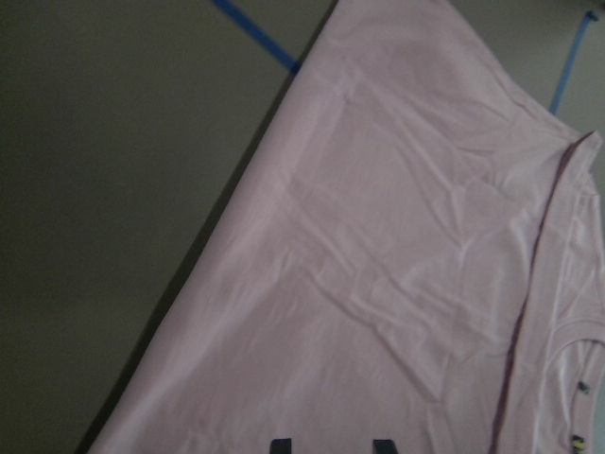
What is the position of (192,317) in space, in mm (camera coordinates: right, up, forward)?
(-60, -48, 240)

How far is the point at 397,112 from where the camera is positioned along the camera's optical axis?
337mm

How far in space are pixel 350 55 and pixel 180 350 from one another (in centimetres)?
23.4

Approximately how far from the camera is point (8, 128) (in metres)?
0.215

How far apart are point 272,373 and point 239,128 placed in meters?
0.149

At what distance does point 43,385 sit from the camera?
20.5 cm

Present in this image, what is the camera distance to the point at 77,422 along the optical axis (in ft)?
0.686

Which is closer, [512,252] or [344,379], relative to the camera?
[344,379]

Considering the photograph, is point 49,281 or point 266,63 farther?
point 266,63

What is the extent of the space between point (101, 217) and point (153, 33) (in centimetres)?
11.4

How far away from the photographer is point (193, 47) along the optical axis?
268mm

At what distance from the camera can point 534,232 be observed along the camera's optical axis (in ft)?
1.286

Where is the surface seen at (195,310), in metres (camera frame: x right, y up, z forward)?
(-0.059, -0.045, 0.241)

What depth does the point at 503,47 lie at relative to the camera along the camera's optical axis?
0.414 metres

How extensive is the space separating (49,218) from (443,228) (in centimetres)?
26.5

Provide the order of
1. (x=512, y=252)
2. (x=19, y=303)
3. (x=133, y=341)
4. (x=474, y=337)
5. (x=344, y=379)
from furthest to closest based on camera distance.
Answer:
(x=512, y=252) → (x=474, y=337) → (x=344, y=379) → (x=133, y=341) → (x=19, y=303)

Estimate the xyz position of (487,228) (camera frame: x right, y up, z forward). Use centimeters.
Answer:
(15.2, 0.1, 36.4)

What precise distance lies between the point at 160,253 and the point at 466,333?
0.760 feet

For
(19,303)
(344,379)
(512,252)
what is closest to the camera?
(19,303)

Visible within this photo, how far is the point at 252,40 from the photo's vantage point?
287 mm

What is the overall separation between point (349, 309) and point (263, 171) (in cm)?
10.5

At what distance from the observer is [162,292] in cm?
23.6

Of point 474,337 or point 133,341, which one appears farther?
point 474,337
